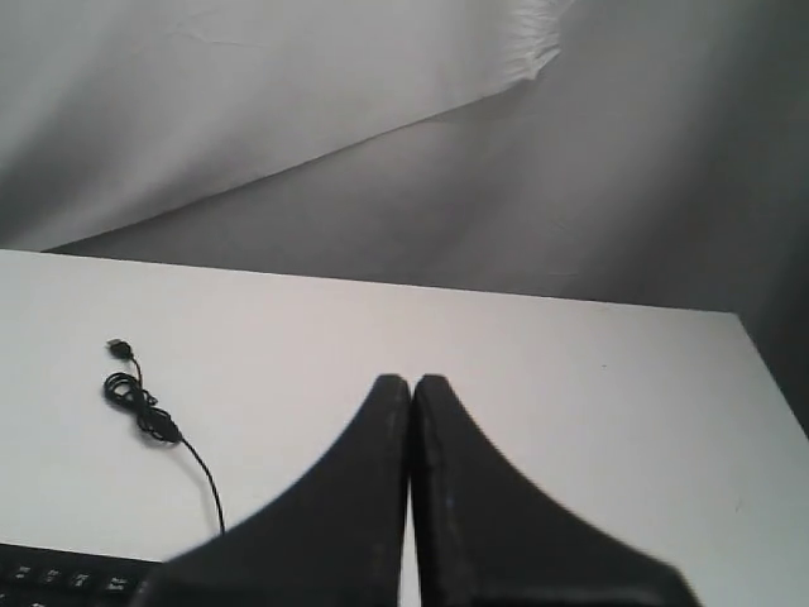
Say whether the arm needs to shift left or right to align with the keyboard @ (38, 576). Answer in a sentence.

It's left for the keyboard @ (38, 576).

What advance is still needed to bring the fingertips level with the keyboard @ (38, 576)? Tell me briefly.

Something like 19.9 cm.

